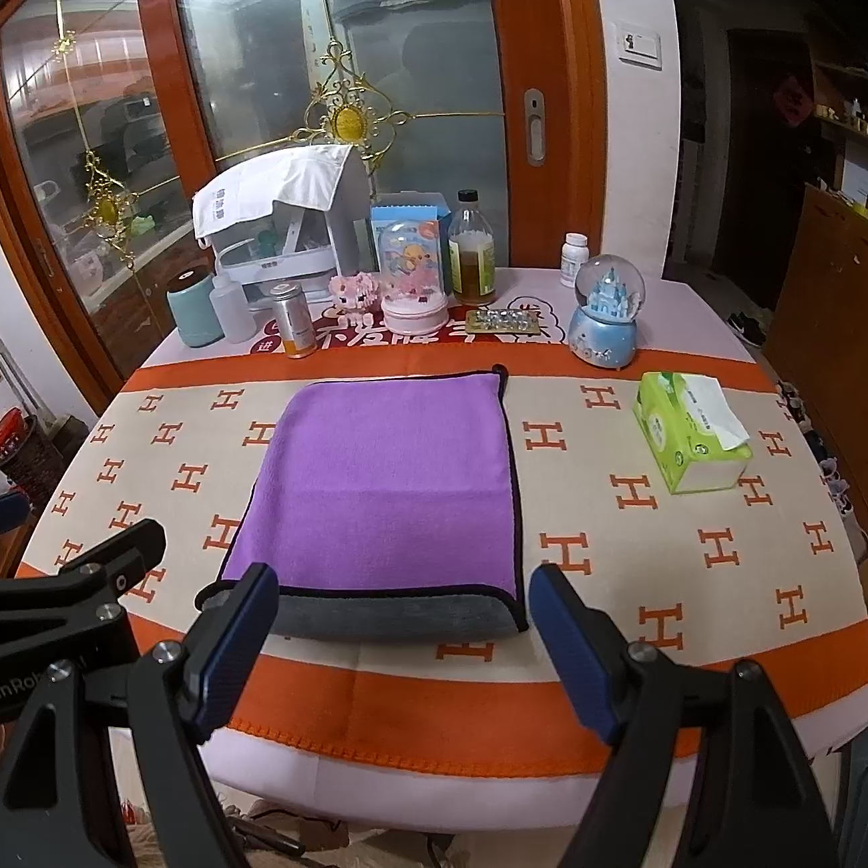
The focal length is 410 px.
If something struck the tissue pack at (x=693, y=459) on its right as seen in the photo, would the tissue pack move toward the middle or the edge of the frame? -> The middle.
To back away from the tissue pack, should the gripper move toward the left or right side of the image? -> Left.
